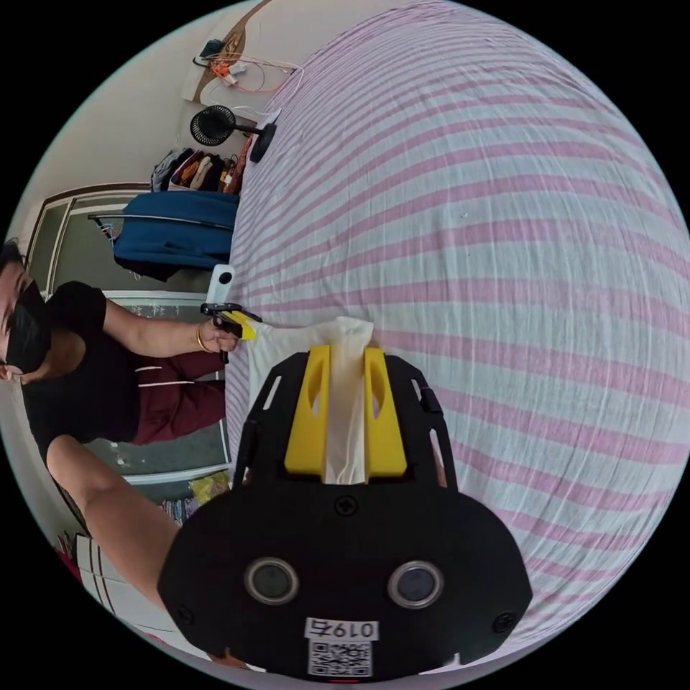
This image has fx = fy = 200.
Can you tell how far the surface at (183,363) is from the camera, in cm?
The camera is 59.0cm from the surface at (183,363).
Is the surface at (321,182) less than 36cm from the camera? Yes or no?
yes
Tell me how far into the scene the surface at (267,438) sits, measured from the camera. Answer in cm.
Roughly 6.7cm.
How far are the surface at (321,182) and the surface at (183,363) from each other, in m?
They're about 0.729m apart.
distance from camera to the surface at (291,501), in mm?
The depth is 44mm.
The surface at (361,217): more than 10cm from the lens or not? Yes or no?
yes
